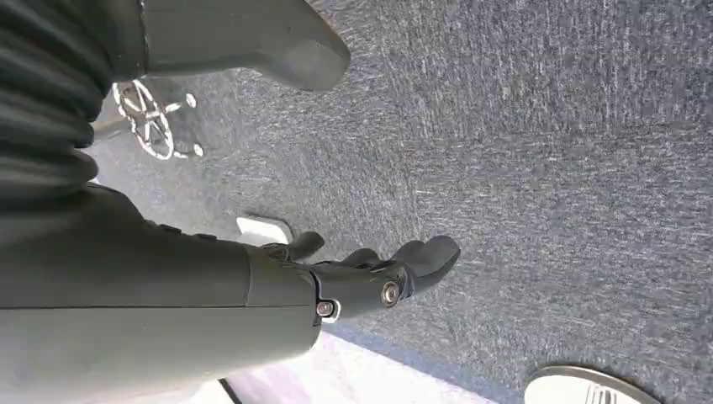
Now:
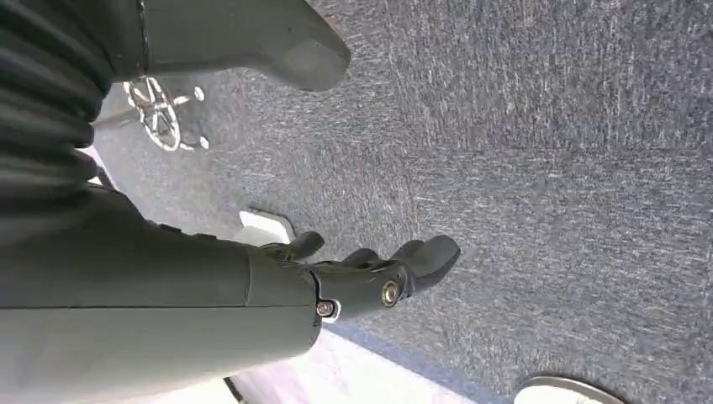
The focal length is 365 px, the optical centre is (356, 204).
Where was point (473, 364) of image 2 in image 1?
[481, 358]
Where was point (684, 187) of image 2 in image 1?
[686, 161]
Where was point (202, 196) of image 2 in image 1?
[198, 205]
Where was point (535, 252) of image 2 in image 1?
[538, 239]
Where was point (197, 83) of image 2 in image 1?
[188, 90]
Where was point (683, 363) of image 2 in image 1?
[695, 342]
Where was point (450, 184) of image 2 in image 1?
[449, 175]
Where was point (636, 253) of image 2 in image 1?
[641, 233]
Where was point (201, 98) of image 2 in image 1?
[193, 105]
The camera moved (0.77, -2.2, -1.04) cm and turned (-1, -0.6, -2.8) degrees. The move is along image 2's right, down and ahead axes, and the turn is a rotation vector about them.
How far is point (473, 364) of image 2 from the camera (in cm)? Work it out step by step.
Same point in image 1: (481, 358)
Lens distortion: small
Without the rotation = (481, 358) rotated by (1, 0.6, 2.8) degrees = (477, 357)
Parallax in y = 357 - 364 = -7 px, too small to triangulate
Estimated depth ≈ 106.8 cm
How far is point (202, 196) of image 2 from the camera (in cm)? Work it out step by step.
Same point in image 1: (198, 205)
Lens distortion: small
Without the rotation = (198, 205) rotated by (1, 0.6, 2.8) degrees = (203, 191)
Parallax in y = 191 - 196 = -5 px, too small to triangulate
Estimated depth ≈ 161.8 cm
